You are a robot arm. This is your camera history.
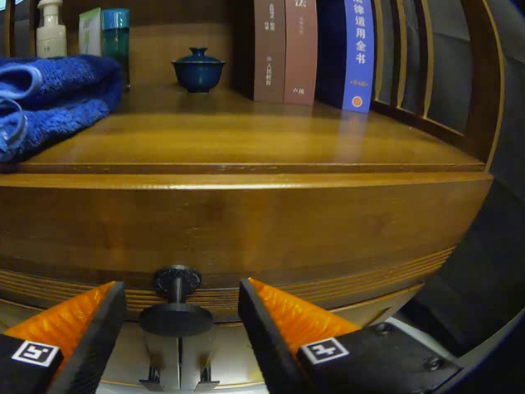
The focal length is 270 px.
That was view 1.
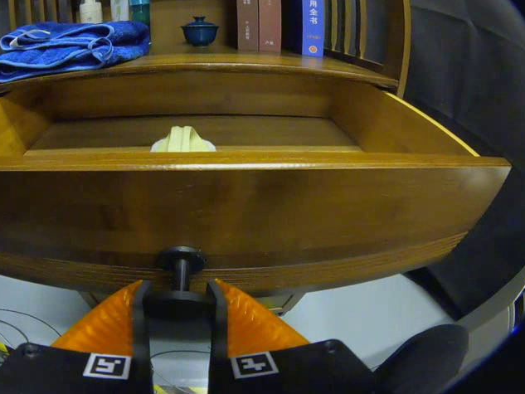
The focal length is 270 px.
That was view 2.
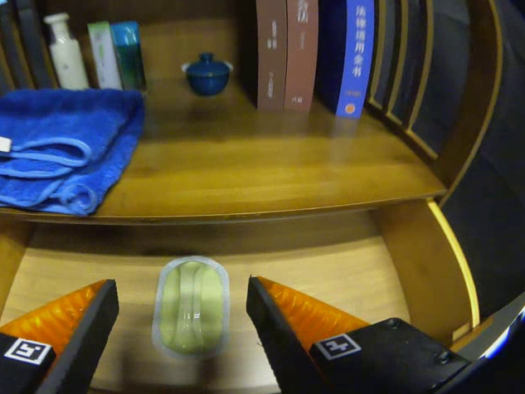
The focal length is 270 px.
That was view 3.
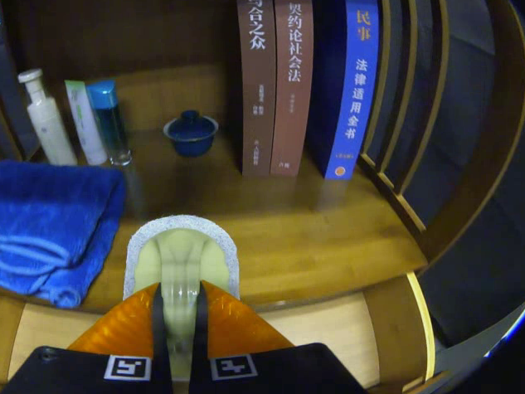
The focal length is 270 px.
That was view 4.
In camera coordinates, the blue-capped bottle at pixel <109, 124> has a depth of 30.1 centimeters.
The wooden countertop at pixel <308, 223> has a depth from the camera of 29.6 centimeters.
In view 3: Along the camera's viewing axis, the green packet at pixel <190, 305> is 24.0 centimeters out.
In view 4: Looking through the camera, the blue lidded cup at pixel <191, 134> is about 33.4 centimeters away.
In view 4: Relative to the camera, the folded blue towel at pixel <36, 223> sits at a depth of 17.8 centimeters.
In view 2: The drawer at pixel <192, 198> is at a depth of 11.2 centimeters.
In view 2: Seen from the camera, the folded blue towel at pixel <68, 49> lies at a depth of 18.7 centimeters.
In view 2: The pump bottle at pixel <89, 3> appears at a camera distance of 29.1 centimeters.
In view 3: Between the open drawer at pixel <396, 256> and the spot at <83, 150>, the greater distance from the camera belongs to the open drawer at pixel <396, 256>.
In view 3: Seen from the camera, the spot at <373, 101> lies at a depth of 36.8 centimeters.
